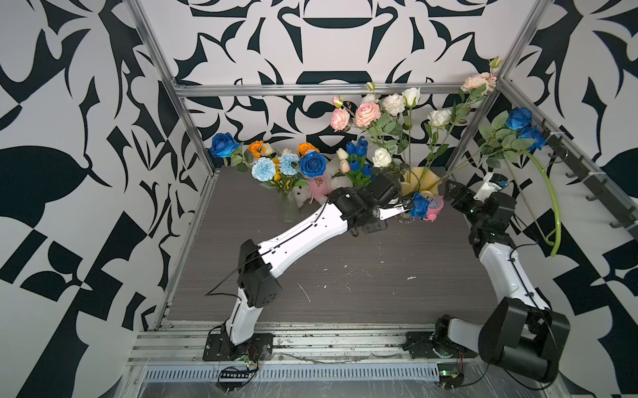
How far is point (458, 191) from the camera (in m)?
0.739
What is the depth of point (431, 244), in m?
1.002
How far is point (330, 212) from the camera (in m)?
0.516
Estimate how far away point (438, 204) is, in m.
1.066
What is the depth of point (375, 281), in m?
0.886
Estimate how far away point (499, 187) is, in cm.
69.8
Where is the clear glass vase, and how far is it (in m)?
(288, 215), 1.004 m
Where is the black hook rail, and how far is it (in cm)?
(607, 189), 56.6 cm
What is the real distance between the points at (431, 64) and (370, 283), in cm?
81.7
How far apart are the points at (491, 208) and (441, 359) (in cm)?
46.0
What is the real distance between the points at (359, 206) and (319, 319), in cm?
48.1
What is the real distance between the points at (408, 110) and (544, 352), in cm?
69.4
